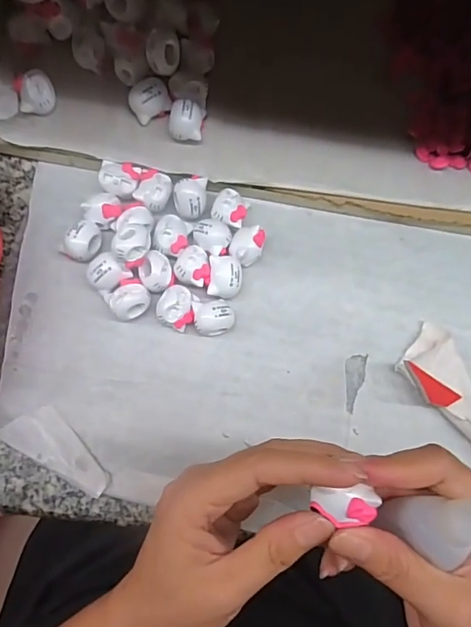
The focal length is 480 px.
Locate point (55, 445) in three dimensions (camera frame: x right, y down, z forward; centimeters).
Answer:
(-10.5, 7.8, 27.4)

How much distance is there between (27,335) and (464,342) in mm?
284

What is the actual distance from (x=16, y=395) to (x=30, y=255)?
0.091m

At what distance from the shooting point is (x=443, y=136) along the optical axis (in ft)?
1.135

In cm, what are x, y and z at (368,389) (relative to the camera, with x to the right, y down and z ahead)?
(8.6, 4.9, 30.8)

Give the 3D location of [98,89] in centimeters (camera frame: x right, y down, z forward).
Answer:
(-9.3, -15.1, 33.8)

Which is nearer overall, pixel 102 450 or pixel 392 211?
pixel 102 450

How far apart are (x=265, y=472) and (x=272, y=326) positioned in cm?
14.4

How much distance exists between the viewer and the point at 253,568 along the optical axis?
18.3cm

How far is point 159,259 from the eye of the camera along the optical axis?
11.81 inches

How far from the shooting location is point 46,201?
0.328 meters

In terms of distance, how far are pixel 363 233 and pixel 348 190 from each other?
3.1 centimetres

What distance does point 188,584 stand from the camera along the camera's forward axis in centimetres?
18.7

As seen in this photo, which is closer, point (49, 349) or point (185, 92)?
point (49, 349)

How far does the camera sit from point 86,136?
12.94 inches

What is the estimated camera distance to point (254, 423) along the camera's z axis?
0.294 m

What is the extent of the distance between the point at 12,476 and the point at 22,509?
2.0 centimetres

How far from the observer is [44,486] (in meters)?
0.275

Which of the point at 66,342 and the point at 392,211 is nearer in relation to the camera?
the point at 66,342

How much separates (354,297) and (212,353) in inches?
4.04

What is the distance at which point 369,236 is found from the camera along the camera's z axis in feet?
1.107
